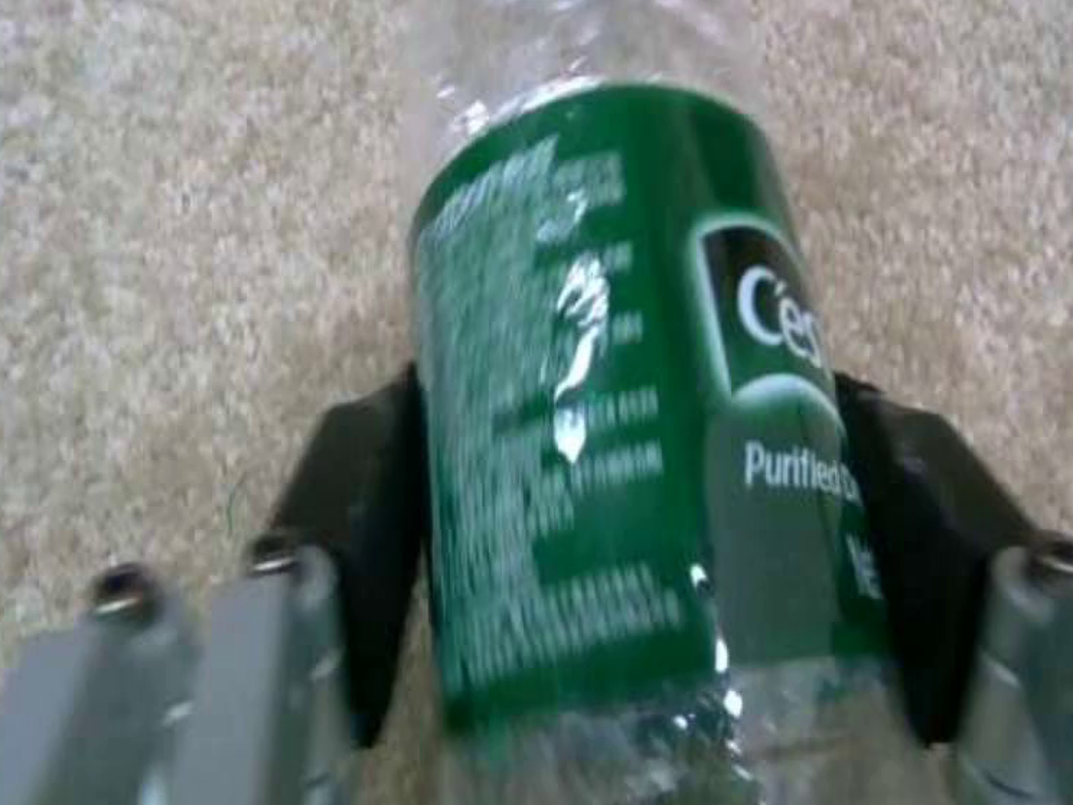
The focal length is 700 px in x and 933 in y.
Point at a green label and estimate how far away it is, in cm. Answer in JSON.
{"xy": [652, 522], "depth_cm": 8.5}
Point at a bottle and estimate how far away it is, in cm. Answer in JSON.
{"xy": [656, 602], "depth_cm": 8.3}
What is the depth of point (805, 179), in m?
0.16
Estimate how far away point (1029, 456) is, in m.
0.14
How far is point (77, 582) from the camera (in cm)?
12.7
